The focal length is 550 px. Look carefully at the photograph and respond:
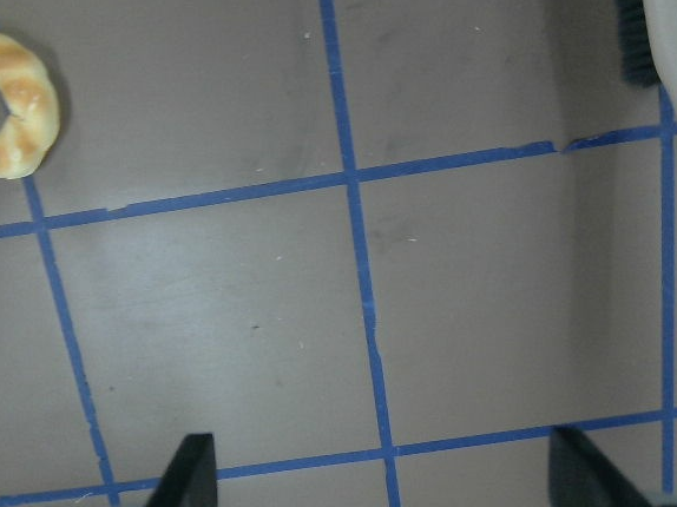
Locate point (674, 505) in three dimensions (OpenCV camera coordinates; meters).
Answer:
(0.297, 0.223, 0.486)

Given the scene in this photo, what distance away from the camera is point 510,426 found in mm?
467

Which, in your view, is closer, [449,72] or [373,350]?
[449,72]

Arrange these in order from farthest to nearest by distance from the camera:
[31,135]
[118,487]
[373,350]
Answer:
[118,487] > [373,350] > [31,135]

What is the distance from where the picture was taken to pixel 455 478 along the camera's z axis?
48.0 cm

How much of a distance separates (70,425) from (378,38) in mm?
403

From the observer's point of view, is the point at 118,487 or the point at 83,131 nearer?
the point at 83,131

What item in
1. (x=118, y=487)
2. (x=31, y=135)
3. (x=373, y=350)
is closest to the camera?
(x=31, y=135)

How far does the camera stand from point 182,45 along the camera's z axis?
39.3 centimetres

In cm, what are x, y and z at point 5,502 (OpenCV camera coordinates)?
(-29.6, 22.2, 48.6)

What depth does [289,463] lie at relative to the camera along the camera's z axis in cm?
47.6

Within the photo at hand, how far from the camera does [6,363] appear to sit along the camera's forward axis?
1.486 feet

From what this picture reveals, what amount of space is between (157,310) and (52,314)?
8.6 cm

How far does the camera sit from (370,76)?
0.398 metres

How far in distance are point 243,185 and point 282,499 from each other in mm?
278

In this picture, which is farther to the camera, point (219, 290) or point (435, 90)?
point (219, 290)

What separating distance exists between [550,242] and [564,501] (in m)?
0.319

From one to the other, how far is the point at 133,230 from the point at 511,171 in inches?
11.57

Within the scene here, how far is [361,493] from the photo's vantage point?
48.3 cm

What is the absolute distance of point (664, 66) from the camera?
0.346 meters

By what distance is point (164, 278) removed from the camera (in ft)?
1.429

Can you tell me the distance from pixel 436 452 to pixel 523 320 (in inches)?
5.38

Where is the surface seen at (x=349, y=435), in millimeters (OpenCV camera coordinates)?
(10, 155, 469)
